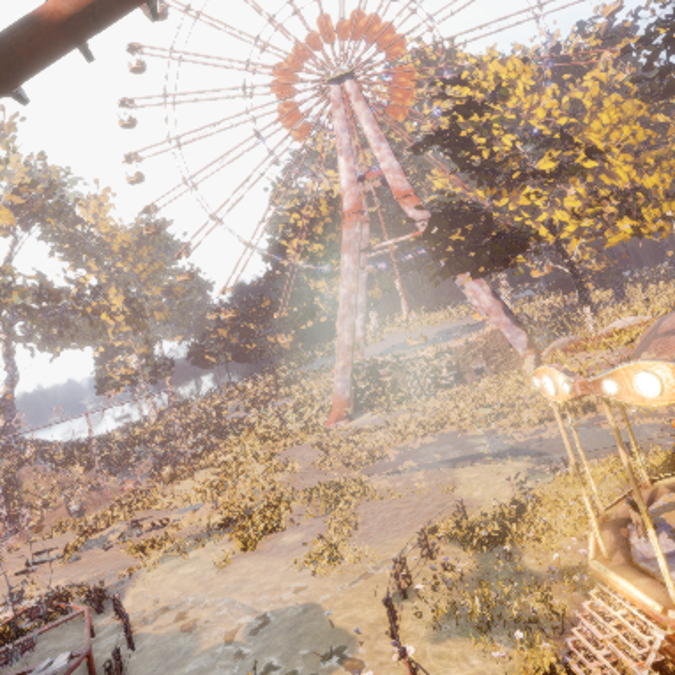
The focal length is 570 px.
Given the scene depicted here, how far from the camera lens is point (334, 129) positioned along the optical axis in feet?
148

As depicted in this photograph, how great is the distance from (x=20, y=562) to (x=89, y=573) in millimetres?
8663

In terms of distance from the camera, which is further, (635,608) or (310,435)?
(310,435)

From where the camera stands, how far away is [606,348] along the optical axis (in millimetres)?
13444

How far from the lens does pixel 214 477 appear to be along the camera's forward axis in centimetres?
3735

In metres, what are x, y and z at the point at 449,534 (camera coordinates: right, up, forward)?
(3.14, -5.56, 17.94)

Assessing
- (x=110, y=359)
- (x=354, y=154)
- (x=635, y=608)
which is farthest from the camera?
(x=110, y=359)

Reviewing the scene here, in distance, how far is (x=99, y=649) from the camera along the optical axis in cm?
1692

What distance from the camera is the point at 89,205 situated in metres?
73.3

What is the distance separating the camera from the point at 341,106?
148 ft

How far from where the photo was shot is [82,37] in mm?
3653

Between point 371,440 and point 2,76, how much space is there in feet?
109

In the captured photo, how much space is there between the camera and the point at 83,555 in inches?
1078

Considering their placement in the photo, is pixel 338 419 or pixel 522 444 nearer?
pixel 522 444

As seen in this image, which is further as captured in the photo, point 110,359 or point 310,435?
point 110,359

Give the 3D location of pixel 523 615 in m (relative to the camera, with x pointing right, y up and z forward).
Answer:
(3.92, -5.87, 13.77)

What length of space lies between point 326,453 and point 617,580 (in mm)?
23483

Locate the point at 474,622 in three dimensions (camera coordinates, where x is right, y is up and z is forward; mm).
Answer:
(2877, -6080, 13793)

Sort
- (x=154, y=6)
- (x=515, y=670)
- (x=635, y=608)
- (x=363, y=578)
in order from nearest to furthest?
(x=154, y=6) → (x=635, y=608) → (x=515, y=670) → (x=363, y=578)

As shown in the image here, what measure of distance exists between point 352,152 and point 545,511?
33.9m

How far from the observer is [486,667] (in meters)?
12.3

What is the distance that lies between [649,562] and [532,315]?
203 ft

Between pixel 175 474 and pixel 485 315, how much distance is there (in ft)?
87.6
